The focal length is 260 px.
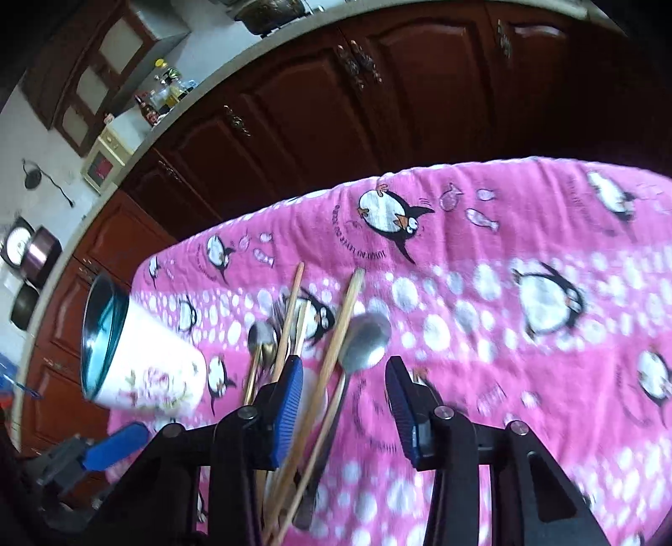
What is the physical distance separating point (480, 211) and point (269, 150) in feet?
2.70

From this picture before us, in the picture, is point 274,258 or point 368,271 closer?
point 368,271

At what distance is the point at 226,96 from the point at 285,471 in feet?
2.99

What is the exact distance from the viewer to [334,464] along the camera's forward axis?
149 millimetres

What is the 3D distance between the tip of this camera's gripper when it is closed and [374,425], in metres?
0.06

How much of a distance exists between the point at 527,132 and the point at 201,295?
95.9 cm

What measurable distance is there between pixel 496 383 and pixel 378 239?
5.15 inches

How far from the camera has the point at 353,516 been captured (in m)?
0.12

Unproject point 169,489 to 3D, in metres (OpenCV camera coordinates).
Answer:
(-0.046, 0.052, 0.044)

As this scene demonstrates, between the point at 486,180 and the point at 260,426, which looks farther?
the point at 486,180

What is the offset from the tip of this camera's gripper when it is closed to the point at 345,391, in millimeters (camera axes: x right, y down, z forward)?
(4, 29, 46)

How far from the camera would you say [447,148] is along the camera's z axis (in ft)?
2.21

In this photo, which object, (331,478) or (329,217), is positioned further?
(329,217)

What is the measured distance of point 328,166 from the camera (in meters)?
0.81

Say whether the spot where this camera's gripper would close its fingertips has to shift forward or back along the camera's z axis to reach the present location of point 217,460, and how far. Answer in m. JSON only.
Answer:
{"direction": "back", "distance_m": 0.075}

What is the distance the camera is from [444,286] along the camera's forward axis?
172 mm

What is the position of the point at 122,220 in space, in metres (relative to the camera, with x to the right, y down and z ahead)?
(-1.053, -0.381, 0.891)

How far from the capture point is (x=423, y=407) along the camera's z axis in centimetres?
8.1

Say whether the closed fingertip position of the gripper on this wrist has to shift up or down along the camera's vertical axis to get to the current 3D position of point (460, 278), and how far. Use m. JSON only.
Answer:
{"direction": "up", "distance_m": 0.050}

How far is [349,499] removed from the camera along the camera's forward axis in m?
0.13

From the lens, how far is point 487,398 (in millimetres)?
131

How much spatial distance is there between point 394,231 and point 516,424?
0.494ft

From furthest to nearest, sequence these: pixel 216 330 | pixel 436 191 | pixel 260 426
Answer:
pixel 216 330 → pixel 436 191 → pixel 260 426

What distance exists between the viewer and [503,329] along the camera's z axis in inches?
5.69

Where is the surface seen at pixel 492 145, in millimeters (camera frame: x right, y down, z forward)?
(495, -491, 616)

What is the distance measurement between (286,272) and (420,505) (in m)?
0.21

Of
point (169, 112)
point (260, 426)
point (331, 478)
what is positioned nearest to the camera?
point (260, 426)
